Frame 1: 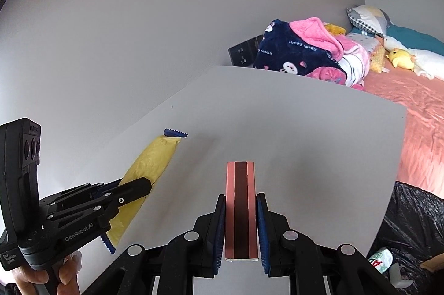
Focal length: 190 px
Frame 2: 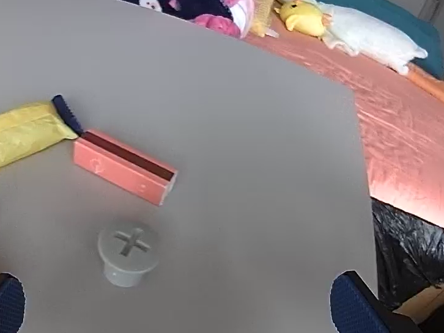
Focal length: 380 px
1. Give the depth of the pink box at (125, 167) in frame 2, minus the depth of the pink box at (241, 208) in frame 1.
118 millimeters
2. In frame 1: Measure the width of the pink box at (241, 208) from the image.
18 millimeters
